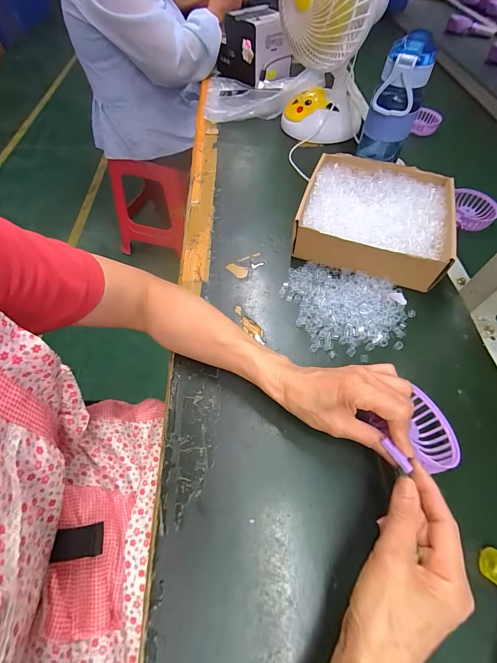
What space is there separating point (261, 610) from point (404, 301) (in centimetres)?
37.3

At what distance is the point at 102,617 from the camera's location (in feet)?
1.068

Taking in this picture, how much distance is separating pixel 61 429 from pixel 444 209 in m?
0.567

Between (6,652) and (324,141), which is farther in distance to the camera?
(324,141)

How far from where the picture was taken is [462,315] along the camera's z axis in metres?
0.428

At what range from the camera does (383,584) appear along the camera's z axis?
0.768 ft

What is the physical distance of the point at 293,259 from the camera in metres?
0.479

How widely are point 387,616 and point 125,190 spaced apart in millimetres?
1272

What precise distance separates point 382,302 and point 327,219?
0.466 feet

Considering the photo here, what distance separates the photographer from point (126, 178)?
1.077 meters

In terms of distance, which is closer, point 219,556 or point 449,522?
point 449,522

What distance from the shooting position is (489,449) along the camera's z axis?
0.355m

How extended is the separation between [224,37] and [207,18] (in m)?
0.067

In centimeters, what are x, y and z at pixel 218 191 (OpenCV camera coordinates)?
(-5.6, -26.2, 55.1)

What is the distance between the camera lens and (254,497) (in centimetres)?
33.0

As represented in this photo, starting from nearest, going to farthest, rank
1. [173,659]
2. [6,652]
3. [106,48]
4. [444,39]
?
[6,652] → [173,659] → [106,48] → [444,39]

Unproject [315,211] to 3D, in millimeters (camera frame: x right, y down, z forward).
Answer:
(100, -182, 452)

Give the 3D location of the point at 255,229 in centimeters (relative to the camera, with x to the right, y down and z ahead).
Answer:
(1.3, -17.7, 51.7)

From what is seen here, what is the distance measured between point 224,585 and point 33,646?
16.7 cm

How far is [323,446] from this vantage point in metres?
0.351

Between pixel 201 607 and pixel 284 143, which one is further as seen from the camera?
pixel 284 143

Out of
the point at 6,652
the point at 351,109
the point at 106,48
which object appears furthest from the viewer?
the point at 106,48

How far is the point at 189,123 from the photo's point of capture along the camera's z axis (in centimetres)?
89.5
